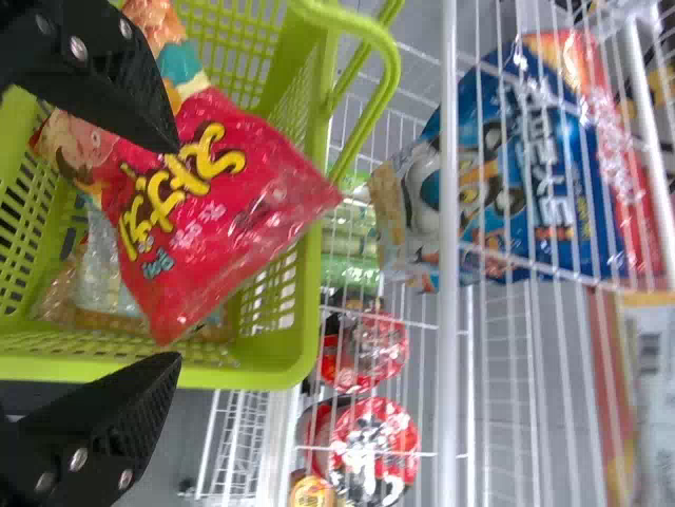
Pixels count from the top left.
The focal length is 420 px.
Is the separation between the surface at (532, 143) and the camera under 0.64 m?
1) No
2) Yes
2
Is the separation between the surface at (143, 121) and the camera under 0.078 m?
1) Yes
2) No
2
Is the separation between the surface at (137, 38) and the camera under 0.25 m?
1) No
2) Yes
2
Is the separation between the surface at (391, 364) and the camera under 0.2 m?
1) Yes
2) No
2
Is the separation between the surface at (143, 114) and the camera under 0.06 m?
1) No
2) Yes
1
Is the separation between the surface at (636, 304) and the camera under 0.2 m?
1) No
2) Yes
1
